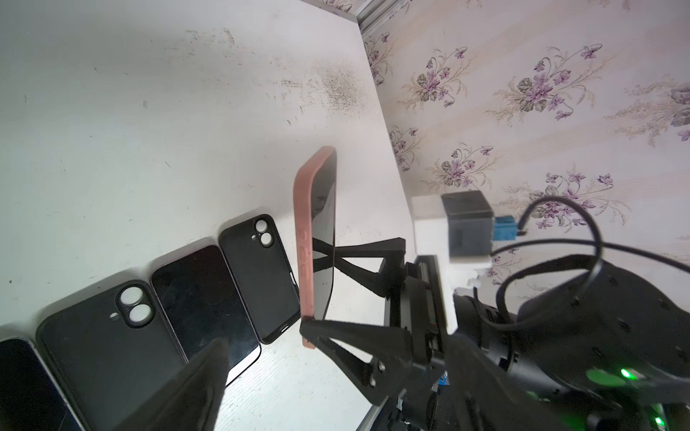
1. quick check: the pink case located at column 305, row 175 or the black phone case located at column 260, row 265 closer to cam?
pink case
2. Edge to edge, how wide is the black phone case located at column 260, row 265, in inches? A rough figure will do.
3
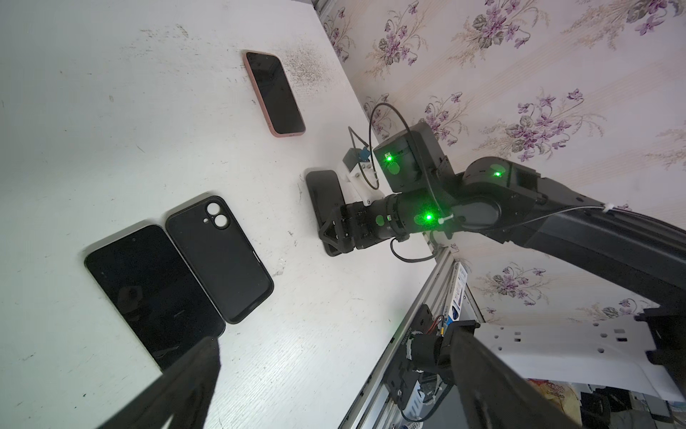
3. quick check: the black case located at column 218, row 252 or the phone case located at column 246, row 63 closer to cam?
black case
